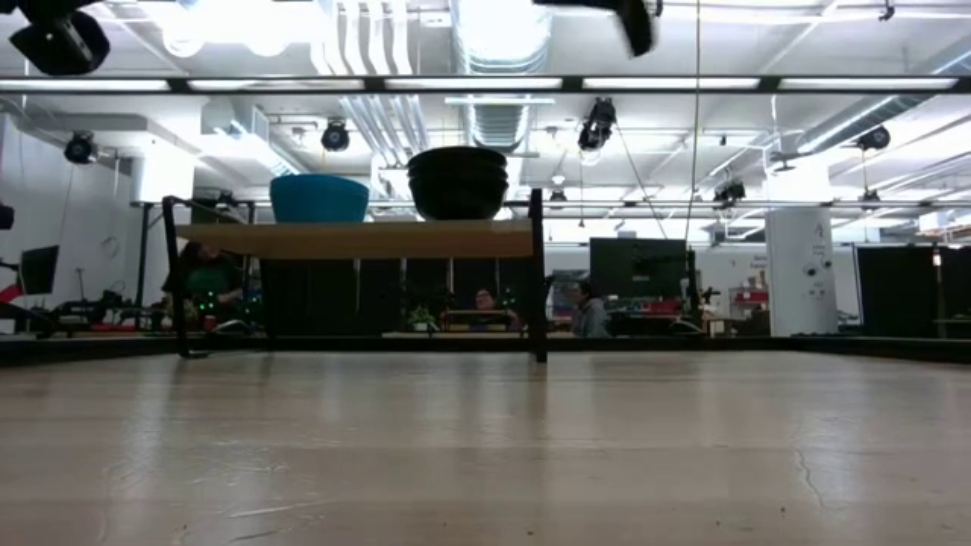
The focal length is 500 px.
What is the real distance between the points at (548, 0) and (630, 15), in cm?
8.8
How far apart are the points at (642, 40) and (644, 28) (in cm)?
1.3
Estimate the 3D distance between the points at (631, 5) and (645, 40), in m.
0.035
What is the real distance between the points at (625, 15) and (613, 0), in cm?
3.4
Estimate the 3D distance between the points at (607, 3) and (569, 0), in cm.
3.3
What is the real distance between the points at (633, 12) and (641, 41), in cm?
2.7
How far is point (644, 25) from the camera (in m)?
0.452
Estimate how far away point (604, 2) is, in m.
0.429
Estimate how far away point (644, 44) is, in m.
0.471
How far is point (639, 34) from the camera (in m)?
0.460
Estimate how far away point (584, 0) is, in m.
0.431
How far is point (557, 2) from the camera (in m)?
0.437
